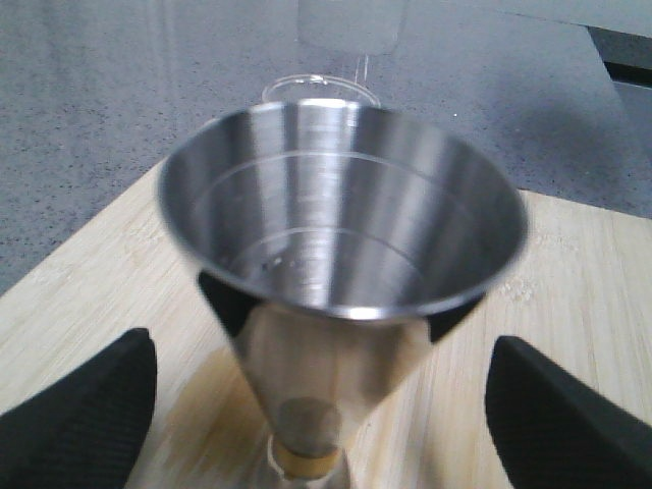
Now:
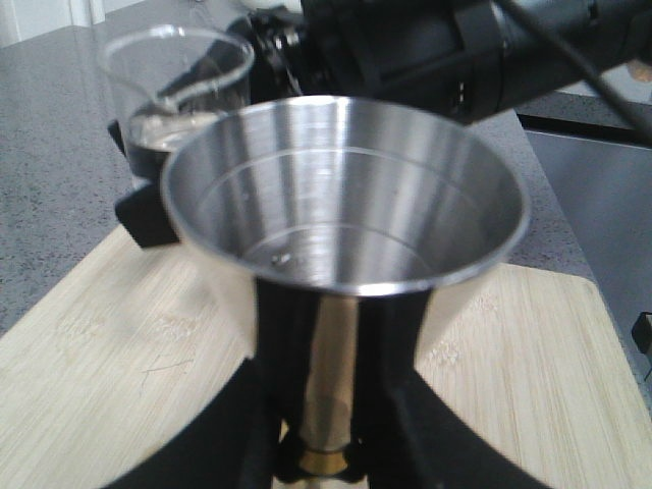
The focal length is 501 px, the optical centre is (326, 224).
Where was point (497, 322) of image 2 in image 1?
[577, 263]
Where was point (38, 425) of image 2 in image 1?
[107, 318]
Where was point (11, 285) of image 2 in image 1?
[80, 191]
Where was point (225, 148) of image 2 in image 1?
moved
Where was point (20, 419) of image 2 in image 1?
[91, 311]
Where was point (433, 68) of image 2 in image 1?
moved
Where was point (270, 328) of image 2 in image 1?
on the gripper
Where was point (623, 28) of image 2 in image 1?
moved
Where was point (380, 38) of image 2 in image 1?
moved
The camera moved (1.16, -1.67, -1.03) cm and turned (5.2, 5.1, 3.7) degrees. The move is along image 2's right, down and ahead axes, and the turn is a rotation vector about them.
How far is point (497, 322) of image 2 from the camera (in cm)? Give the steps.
In image 1: (577, 263)
Lens distortion: small
Corrected for the turn = (577, 263) rotated by (-5.2, -5.1, -3.7) degrees = (529, 292)
Parallax in x = 529 - 497 = 32 px
Pixels from centre = 529 - 326 = 203 px
Depth = (focal length * move right - pixels from centre * move ahead) / parallax = (501 * 1.16 - 203 * (-1.03)) / 32 = (581.16 - (-209.09)) / 32 = 790.25 / 32 = 24.7 cm
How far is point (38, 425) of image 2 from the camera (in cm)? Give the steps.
In image 1: (107, 318)
Lens distortion: small
Corrected for the turn = (107, 318) rotated by (-5.2, -5.1, -3.7) degrees = (54, 388)
Parallax in y = 388 - 425 = -37 px
Pixels from centre = 388 - 224 = 164 px
Depth = (focal length * move down - pixels from centre * move ahead) / parallax = (501 * (-1.67) - 164 * (-1.03)) / (-37) = (-836.67 - (-168.92)) / (-37) = -667.75 / (-37) = 18.0 cm
